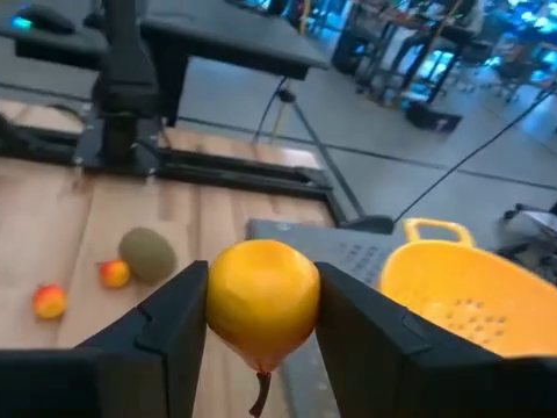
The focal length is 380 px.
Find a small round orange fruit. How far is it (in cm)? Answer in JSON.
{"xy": [114, 268], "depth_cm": 41.7}
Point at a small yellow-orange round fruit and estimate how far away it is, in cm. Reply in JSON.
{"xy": [263, 276], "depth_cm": 9.6}
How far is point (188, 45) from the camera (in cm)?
86.3
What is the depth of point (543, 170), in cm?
406.5
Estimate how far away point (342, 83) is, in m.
4.77
